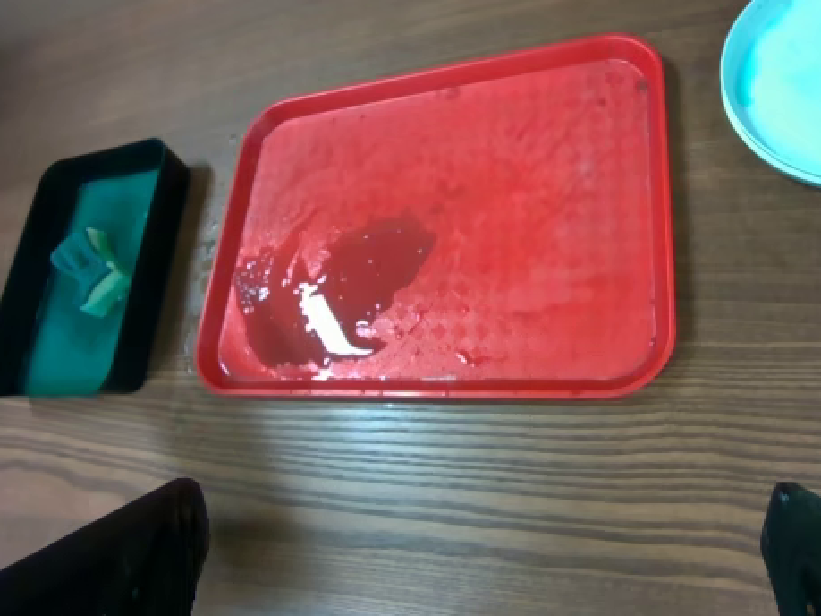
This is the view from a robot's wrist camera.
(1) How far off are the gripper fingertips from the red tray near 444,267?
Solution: 38.1 cm
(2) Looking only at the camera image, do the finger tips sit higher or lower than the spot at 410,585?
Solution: higher
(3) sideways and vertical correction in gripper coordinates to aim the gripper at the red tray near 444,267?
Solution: left: 3.5 cm; down: 10.4 cm
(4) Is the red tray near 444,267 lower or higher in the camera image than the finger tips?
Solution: higher
